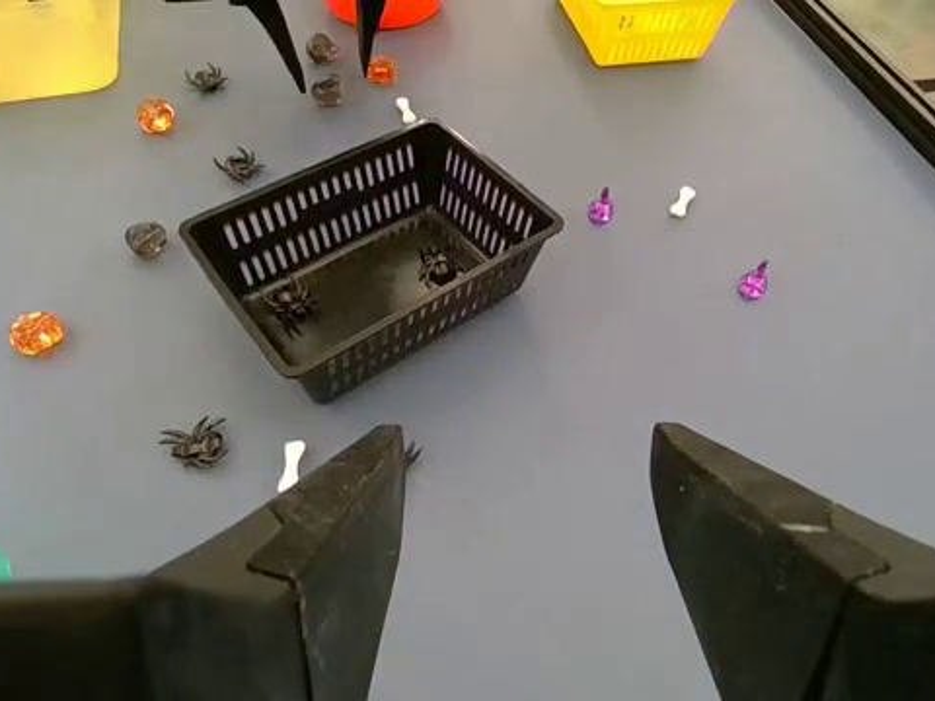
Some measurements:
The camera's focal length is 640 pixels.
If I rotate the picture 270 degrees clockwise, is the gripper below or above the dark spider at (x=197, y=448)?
above
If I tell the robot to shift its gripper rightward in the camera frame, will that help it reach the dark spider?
no
